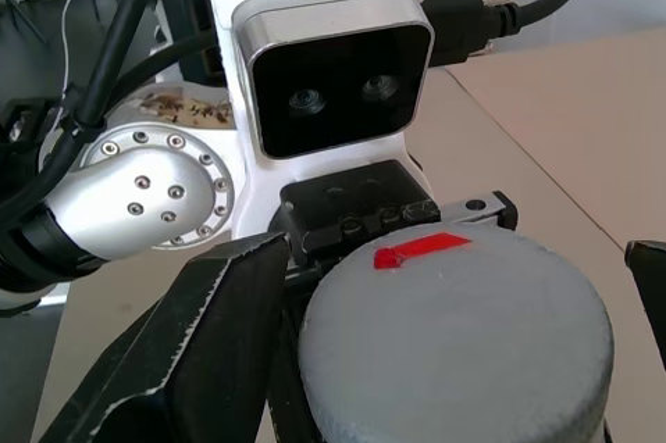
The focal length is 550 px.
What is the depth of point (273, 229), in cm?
15.5
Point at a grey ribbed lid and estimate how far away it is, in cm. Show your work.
Position in the image: (451, 352)
Endpoints: (299, 347), (610, 378)
Apparent size = sqrt((610 - 299)^2 + (378 - 347)^2) = 313 px
Actual size: about 4.5 cm
Distance = focal length * actual size / apparent size = 550 * 4.5 / 313 = 7.9 cm
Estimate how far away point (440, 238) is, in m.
0.106
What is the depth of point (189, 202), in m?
0.210
